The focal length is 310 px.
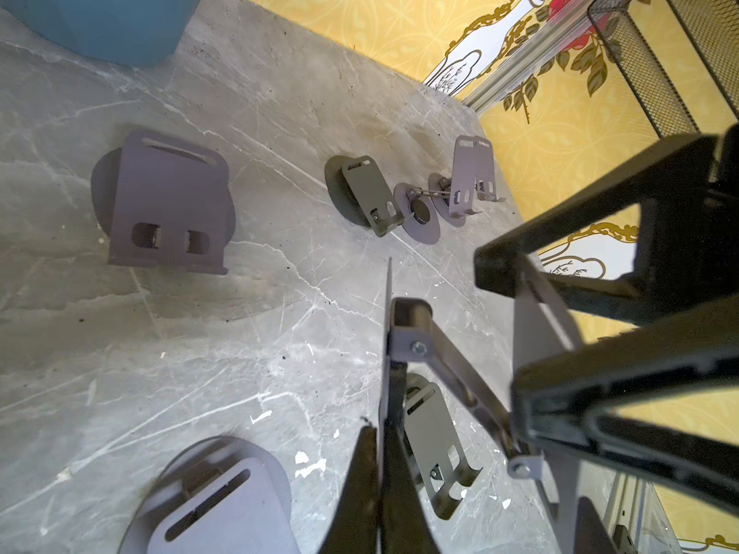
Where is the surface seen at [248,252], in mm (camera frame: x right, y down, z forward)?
(-92, -18, 237)

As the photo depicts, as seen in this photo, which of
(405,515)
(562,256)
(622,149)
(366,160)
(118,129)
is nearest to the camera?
(405,515)

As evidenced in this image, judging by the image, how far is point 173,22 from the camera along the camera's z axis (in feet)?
0.683

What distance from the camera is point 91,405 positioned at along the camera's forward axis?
0.157 m

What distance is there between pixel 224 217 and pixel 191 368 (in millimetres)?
92

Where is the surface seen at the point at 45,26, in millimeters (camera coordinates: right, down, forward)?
(-196, -142, 184)

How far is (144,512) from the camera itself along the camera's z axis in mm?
156

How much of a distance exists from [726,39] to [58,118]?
730 mm

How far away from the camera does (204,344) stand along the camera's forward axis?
0.649 feet

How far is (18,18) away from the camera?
18.7cm

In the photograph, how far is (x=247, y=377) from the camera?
0.681 ft

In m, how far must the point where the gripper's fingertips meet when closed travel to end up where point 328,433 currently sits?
0.150

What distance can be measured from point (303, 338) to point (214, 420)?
0.077 metres

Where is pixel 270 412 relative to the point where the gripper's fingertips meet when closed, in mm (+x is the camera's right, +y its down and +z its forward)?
(-67, 37, 113)

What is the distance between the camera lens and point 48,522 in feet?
0.451

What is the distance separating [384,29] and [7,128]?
45.9 cm

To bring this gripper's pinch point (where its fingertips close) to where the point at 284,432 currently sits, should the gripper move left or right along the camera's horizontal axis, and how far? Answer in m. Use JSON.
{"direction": "left", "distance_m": 0.058}

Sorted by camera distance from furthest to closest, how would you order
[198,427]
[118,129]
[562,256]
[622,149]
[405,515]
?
[562,256] > [622,149] > [118,129] > [198,427] > [405,515]

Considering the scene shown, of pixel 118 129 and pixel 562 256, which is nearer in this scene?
pixel 118 129

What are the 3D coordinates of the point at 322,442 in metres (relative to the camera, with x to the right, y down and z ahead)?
(-0.034, 0.111, 0.226)

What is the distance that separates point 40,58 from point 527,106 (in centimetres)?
75.5

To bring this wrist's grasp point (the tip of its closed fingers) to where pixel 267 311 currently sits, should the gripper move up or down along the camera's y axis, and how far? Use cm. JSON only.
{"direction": "up", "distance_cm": 2.4}

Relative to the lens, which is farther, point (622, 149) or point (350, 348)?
point (622, 149)

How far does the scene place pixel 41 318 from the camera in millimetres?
156

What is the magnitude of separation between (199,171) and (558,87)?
28.03 inches

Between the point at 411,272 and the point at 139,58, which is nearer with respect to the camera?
the point at 139,58

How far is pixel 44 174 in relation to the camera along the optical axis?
0.570ft
